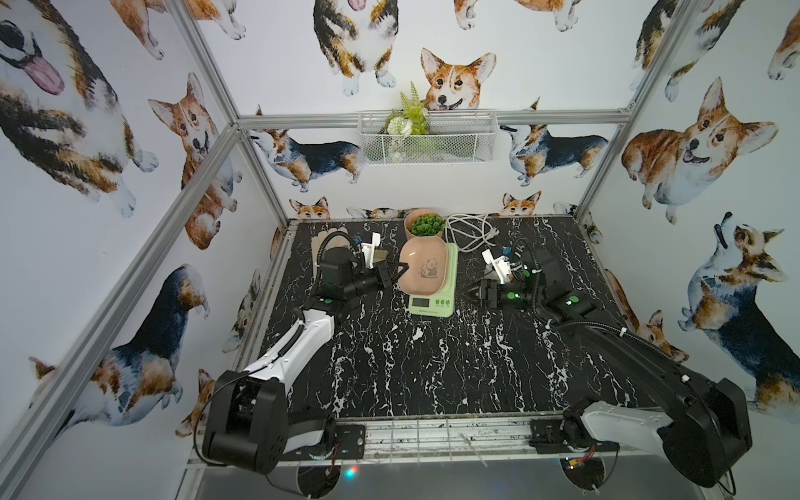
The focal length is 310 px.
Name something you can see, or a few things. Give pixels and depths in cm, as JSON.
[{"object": "green artificial plant", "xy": [425, 226], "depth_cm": 102.7}]
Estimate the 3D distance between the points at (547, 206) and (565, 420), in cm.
81.4
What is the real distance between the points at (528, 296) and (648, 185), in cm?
60.3
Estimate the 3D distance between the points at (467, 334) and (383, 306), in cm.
27.8
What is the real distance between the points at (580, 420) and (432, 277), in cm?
43.4
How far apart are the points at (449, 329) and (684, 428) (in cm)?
59.1
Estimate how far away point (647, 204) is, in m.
0.930
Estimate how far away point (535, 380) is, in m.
0.853
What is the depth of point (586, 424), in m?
0.637
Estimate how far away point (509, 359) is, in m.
0.882
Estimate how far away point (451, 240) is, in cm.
116.8
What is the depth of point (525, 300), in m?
0.657
